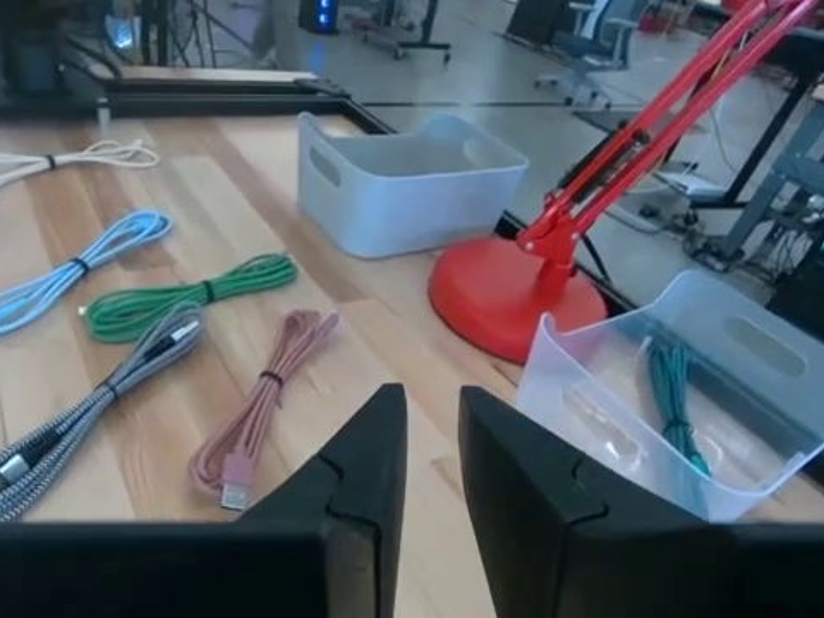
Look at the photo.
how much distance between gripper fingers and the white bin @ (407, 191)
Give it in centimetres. Around 36.1cm
